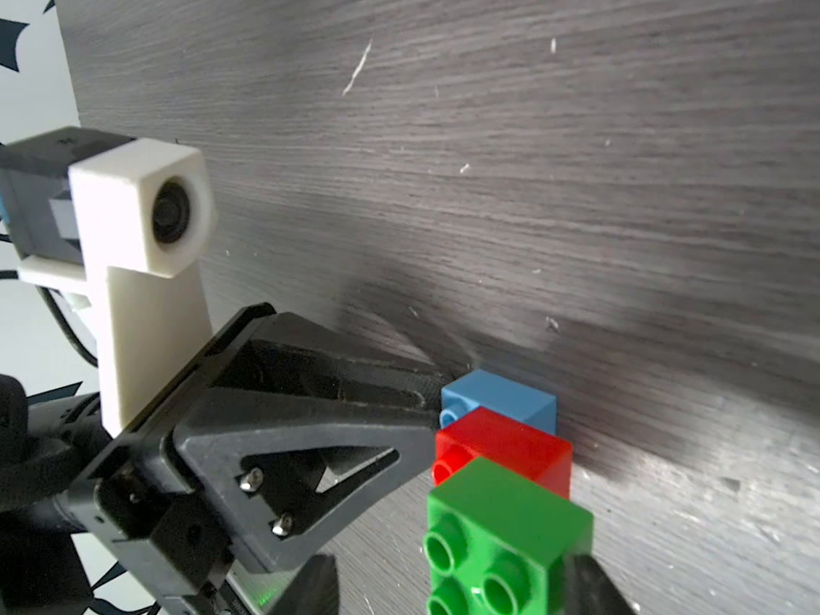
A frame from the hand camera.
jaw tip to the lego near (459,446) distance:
3.9 centimetres
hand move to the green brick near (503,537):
0.7 centimetres to the right, then 0.3 centimetres up, then 0.6 centimetres forward
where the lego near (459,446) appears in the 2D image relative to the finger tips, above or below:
above
